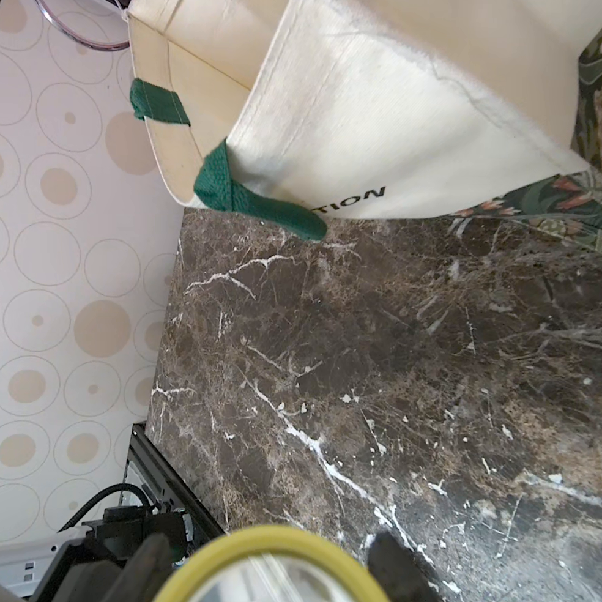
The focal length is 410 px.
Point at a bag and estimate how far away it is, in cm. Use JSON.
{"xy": [347, 88], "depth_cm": 15.4}
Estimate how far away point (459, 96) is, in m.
0.15
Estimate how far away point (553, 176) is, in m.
0.19
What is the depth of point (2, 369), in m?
0.71
